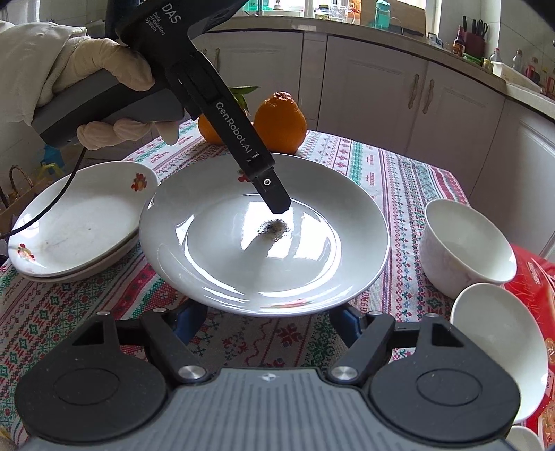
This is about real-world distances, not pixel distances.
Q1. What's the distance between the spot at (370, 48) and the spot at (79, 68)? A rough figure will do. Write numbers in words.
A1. Nine hundred twenty-five millimetres.

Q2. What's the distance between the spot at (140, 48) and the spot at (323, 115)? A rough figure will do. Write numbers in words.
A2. Nine hundred fourteen millimetres.

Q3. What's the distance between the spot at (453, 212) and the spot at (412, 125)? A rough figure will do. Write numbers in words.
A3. Eight hundred seven millimetres.

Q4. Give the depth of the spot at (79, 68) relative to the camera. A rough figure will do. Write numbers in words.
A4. One hundred seventeen millimetres.

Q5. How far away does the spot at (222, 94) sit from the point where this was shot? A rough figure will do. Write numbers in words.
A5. One hundred twenty-three millimetres.

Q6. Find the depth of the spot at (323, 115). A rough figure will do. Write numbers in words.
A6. Nine hundred six millimetres.

